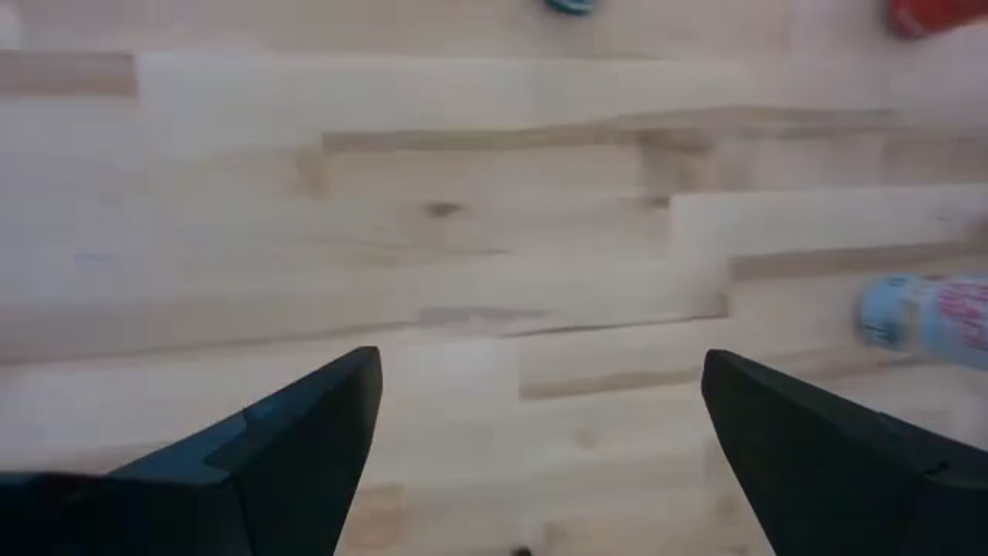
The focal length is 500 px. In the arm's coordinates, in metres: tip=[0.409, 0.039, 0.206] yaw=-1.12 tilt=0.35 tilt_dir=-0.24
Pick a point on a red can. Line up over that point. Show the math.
Red can: pixel (914, 25)
Where the gripper would land: (440, 288)
Gap right in the picture ~ 0.336 m
Gap up in the picture ~ 0.180 m
Picture right, in the arm's axes = (cos(yaw), sin(yaw)) = (cos(-1.12), sin(-1.12)) = (0.436, -0.900)
Picture up, in the arm's axes = (-sin(yaw), cos(yaw)) = (0.900, 0.436)
Move = gap right * picture right + gap up * picture up = 0.336 * (0.436, -0.900) + 0.180 * (0.900, 0.436) = (0.308, -0.224) m
Goal = tip + move = (0.409, 0.039) + (0.308, -0.224) = (0.717, -0.185) m
Length of the move = sqrt(0.308**2 + (-0.224)**2) = 0.381 m
Lined up before the move (within 0.02 m)? 0.381 >= 0.02, so no
